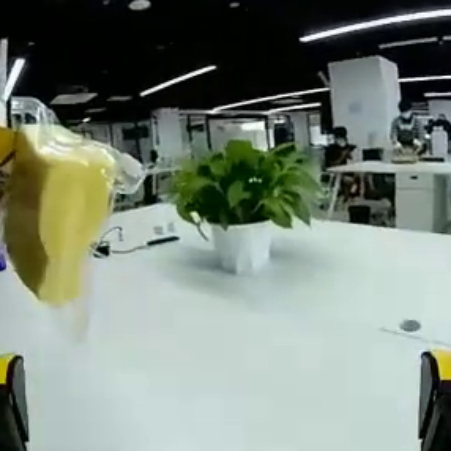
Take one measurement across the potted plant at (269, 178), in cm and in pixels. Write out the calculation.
Real size ≈ 28.6 cm
Opposite edges: (212, 226), (302, 152)
Size in pixels = sqrt((302 - 212)^2 + (226 - 152)^2) = 117 px
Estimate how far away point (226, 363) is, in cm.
46.5
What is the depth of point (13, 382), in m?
0.079
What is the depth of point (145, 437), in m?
0.320
